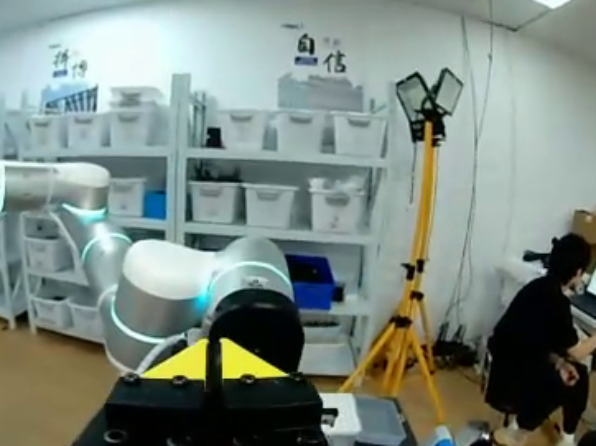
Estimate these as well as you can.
- Does the spot at pixel (x=5, y=387) lie farther from the camera than the spot at pixel (x=410, y=55)? Yes or no?
= No.
- Which one is closer up, the spot at pixel (x=430, y=265) or the spot at pixel (x=456, y=418)?
= spot at pixel (x=456, y=418)
- Is the distance from the camera to the spot at pixel (x=17, y=186) smaller than the distance from the camera to the spot at pixel (x=18, y=101)? Yes or no?
= Yes.
- Estimate depth: the spot at pixel (x=391, y=157). I need it in meters. No need to be exact.
= 1.9
- How far apart are the spot at pixel (x=17, y=186) and the spot at pixel (x=430, y=265) in real space, point to point in meters? No need to be exact.
= 2.5
